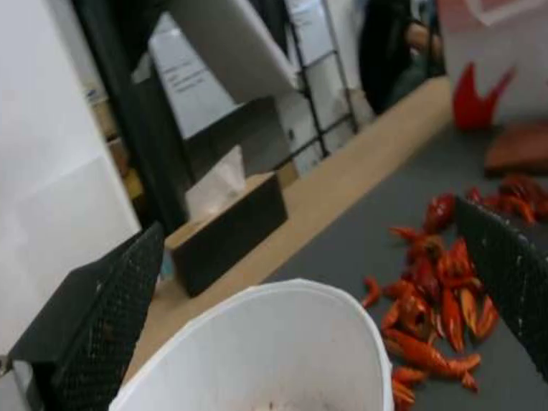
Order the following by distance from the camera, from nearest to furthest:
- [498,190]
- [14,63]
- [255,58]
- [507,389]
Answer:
[507,389] < [498,190] < [14,63] < [255,58]

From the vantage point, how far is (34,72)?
2.016 feet

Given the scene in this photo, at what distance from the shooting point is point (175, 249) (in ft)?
1.99

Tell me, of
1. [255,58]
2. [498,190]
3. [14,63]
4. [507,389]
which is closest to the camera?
[507,389]

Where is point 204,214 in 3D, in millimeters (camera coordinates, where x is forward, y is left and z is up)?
(652, 128, -12)

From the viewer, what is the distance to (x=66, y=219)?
0.68m

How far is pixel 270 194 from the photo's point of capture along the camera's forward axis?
698mm

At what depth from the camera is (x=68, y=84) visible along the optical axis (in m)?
0.64

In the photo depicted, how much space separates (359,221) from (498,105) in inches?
12.23

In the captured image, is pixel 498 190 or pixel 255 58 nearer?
pixel 498 190

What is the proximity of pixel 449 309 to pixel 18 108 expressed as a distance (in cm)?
70.7

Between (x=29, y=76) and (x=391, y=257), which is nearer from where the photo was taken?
(x=391, y=257)

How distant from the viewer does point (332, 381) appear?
12.43 inches

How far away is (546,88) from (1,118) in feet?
2.98

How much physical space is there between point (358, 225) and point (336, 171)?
20.1 cm

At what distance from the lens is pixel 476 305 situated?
1.106ft

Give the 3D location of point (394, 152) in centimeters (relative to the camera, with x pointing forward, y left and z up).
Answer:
(69.6, -24.0, 8.0)

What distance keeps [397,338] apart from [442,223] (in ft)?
0.55

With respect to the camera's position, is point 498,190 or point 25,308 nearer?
point 498,190

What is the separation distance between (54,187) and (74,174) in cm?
3.8

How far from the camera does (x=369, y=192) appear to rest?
605mm

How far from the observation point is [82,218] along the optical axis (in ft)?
2.26

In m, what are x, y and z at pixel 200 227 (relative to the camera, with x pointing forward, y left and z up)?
(0.631, 0.131, -0.029)
